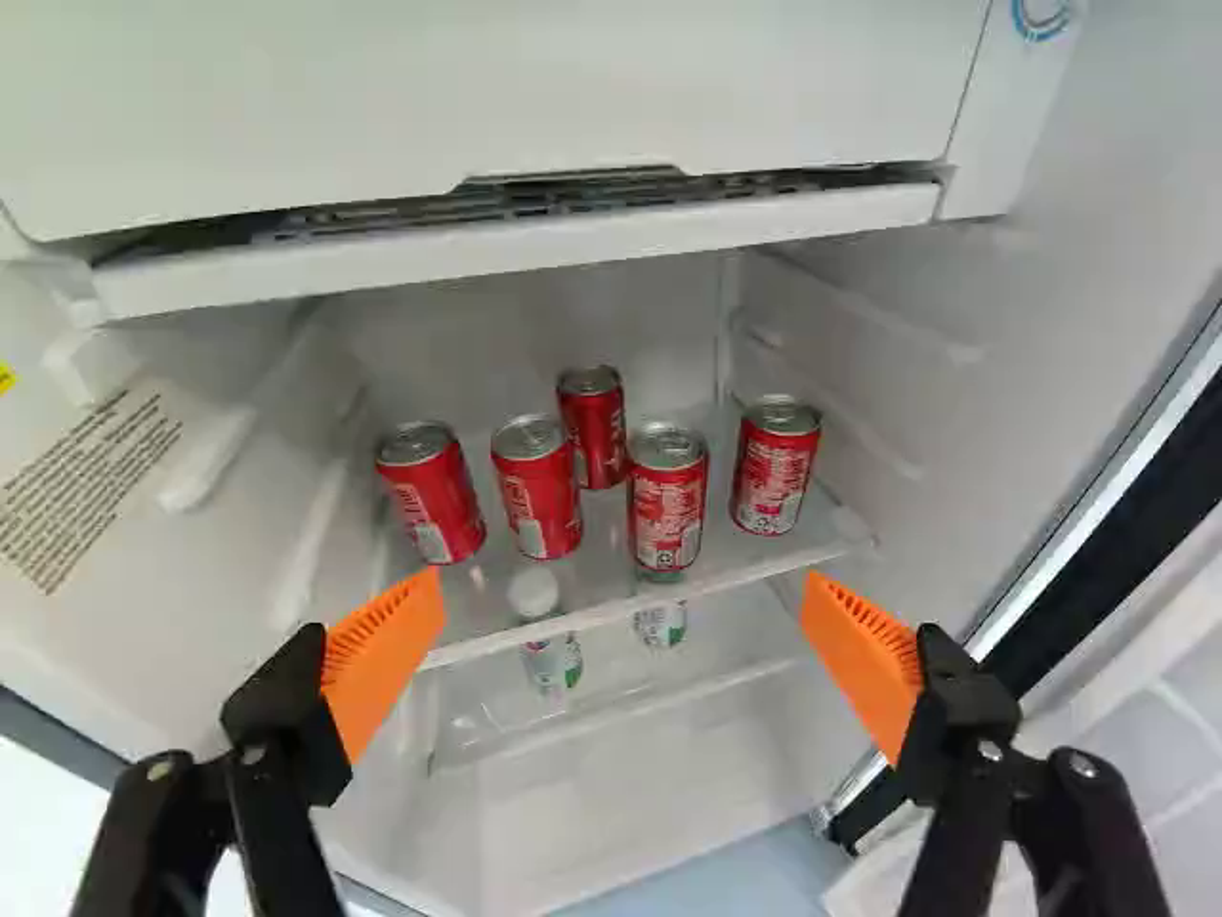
Prompt: Set the gripper width for the red can at (x=422, y=463): how wide is it?
Response: Roughly 2.1 inches.

Prompt: Along the viewing direction, how far away is the red can at (x=422, y=463)?
Response: 11.9 inches or so.

Prompt: Give an estimate of the overall length of the red can at (x=422, y=463).
Response: Somewhere around 4.3 inches.

Prompt: Report the depth value at the fridge.
Response: Depth: 6.0 inches.

Prompt: how far away is the fridge at (x=298, y=230) from the red can at (x=422, y=463)
Response: Looks like 6.6 inches.

